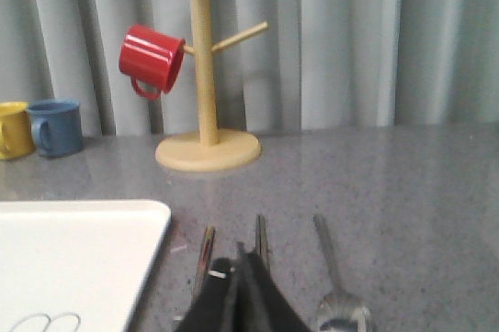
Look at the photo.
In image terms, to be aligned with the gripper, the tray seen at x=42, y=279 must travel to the right.
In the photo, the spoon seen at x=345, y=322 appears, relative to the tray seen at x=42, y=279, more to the right.
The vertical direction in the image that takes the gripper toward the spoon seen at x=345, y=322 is down.
